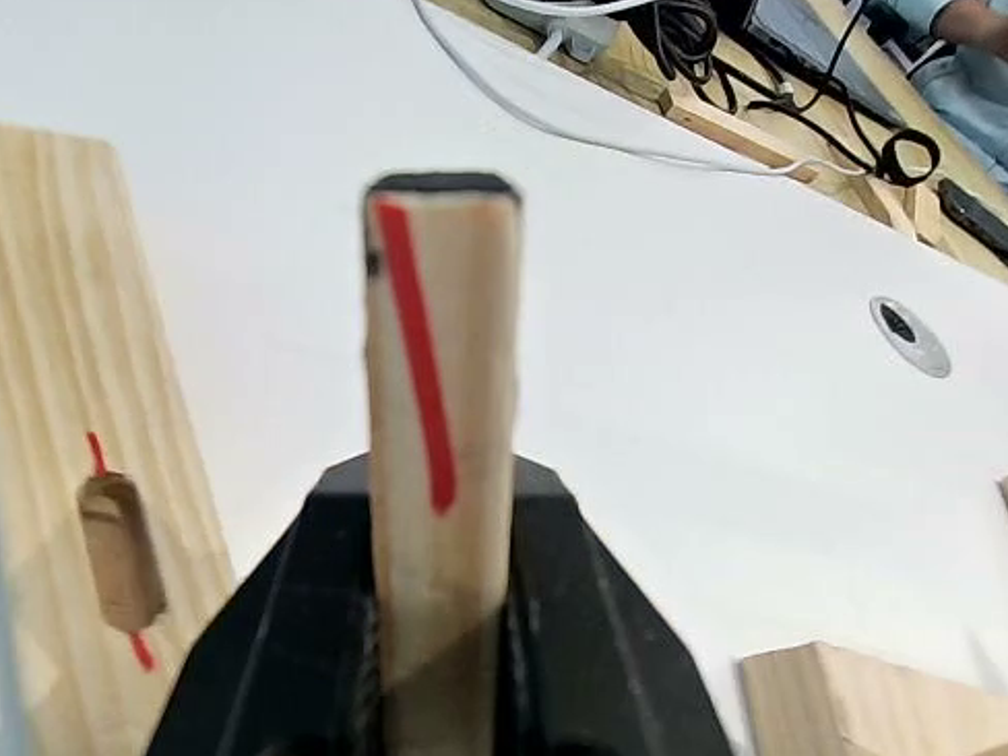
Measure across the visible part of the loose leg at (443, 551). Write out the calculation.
Actual size ≈ 1.3 cm
Endpoints: (374, 551), (507, 551)
Size in pixels = 507 − 374 = 133 px
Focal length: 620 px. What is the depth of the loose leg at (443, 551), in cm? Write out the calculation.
Depth = focal length × actual size / size in pixels = 620 × 1.3 / 133 = 6.1 cm
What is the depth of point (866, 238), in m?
0.425
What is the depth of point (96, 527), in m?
0.134
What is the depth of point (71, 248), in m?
0.161
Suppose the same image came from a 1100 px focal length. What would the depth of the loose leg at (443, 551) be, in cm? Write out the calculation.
Depth = focal length × actual size / size in pixels = 1100 × 1.3 / 133 = 10.8 cm
